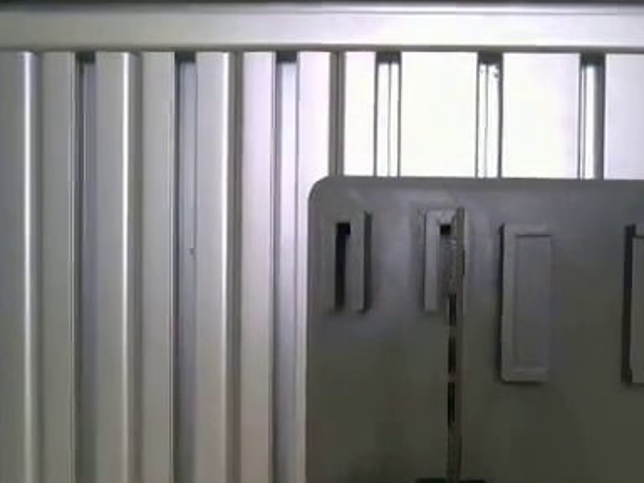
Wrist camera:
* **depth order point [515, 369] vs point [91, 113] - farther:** Point [91, 113]
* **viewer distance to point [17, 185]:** 281 mm
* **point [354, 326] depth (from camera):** 250 mm
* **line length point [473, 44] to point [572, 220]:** 79 mm
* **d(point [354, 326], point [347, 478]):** 59 mm
